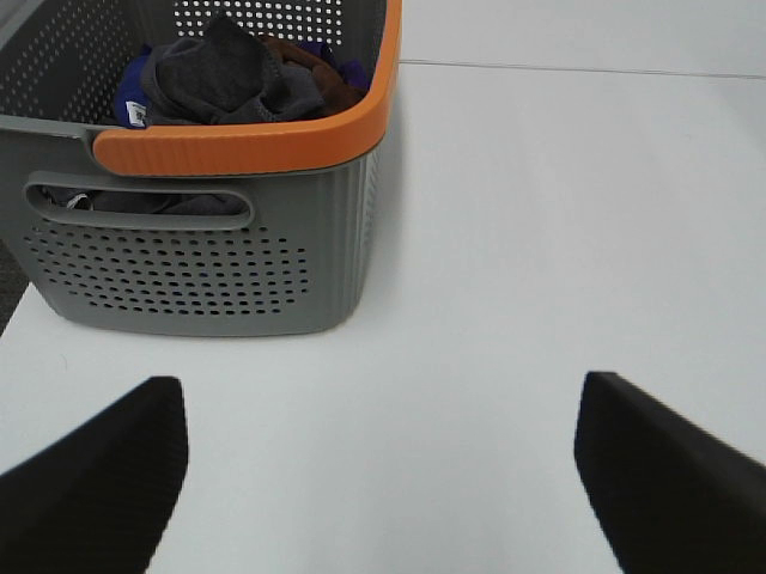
[request] Poking the towel at (x=222, y=81) so it moves toward the image's vertical centre line: right or left side?
[reply] Left
[request] Which way should the wrist camera pan, left or right, to bring the towel at (x=222, y=81) to the middle of the image?
[reply] Left
